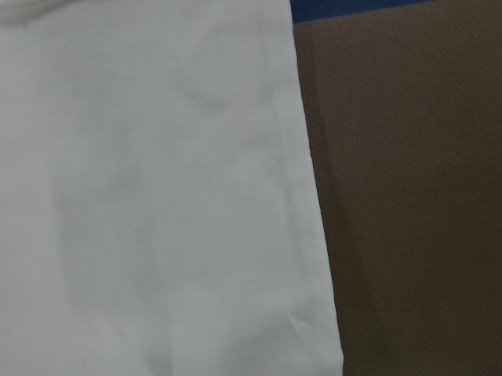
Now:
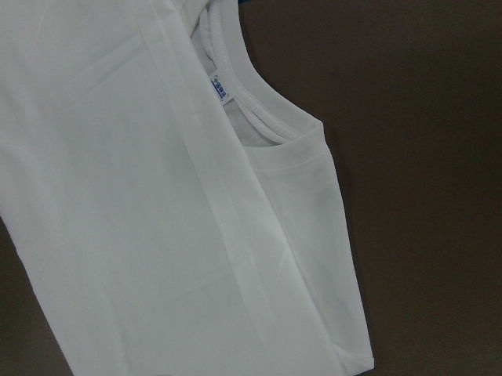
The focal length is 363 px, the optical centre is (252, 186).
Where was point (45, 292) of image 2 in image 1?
out of view
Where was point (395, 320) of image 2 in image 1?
out of view
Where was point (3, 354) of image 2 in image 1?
out of view
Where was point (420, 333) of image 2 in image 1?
out of view
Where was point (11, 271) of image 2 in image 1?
out of view
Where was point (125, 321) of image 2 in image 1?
out of view
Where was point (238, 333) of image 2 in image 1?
out of view
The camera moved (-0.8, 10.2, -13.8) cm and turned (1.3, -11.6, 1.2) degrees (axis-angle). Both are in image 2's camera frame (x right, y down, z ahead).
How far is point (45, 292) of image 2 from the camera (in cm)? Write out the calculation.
Same point in image 1: out of view, so can't triangulate
Depth by eye: about 40.1 cm
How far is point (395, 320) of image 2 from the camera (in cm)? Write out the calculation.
Same point in image 1: out of view, so can't triangulate
Depth by eye: about 29.2 cm
